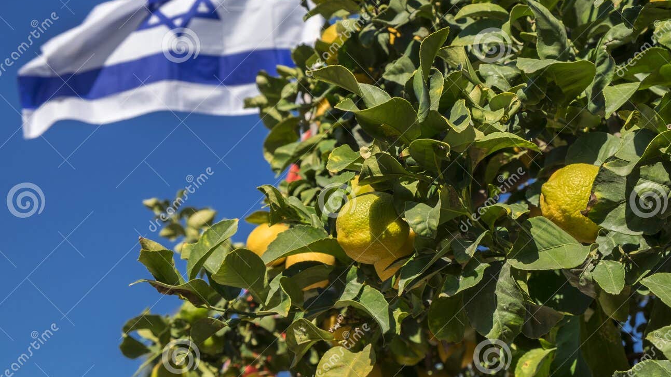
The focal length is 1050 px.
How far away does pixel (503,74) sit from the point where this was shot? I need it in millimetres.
1066 mm.
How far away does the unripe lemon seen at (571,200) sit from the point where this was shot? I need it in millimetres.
1020 mm.
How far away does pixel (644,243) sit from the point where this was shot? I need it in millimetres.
997 mm.
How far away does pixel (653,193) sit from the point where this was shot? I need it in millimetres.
983 mm.
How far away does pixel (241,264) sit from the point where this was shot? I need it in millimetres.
1044 mm.
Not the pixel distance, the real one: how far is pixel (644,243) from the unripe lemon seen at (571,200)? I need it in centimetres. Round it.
8 cm.
